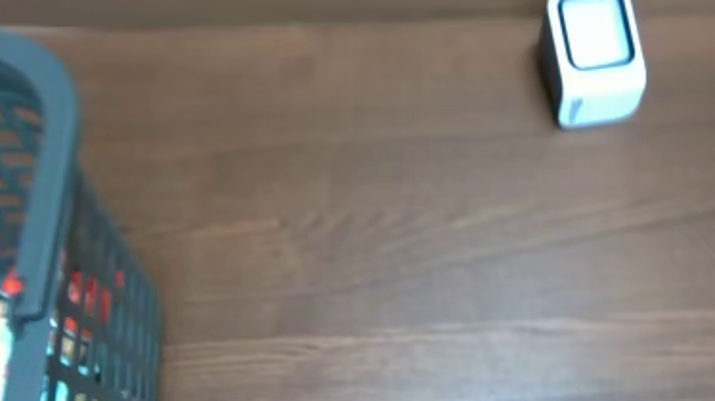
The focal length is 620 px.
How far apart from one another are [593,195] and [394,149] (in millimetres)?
211

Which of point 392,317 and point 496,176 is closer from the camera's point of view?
point 392,317

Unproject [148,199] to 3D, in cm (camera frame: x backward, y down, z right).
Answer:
(-64.5, 0.1, -20.4)

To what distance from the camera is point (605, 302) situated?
1.831 feet

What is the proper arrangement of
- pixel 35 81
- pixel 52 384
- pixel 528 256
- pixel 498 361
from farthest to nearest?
pixel 528 256
pixel 498 361
pixel 35 81
pixel 52 384

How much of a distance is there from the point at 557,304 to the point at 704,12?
17.17 inches

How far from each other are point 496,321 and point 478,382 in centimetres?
6.0

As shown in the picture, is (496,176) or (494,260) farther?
(496,176)

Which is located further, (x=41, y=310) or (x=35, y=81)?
(x=35, y=81)

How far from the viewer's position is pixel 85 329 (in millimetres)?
381

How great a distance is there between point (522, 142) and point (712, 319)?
258 millimetres

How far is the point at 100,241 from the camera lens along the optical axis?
41.9 cm

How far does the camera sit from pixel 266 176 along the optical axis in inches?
25.55

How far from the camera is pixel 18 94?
1.264 feet

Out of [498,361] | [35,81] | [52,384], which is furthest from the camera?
[498,361]

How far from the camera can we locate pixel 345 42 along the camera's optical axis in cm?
73.2

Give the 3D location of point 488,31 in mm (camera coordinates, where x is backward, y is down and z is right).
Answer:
(-729, -197, 155)

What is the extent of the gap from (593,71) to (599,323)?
253 mm

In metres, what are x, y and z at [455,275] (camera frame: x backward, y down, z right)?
(-0.582, 0.072, 0.095)

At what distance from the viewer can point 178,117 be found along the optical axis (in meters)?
0.69

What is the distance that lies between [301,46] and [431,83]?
0.508 ft

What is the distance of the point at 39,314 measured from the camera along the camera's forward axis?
11.63 inches

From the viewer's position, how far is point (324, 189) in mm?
637
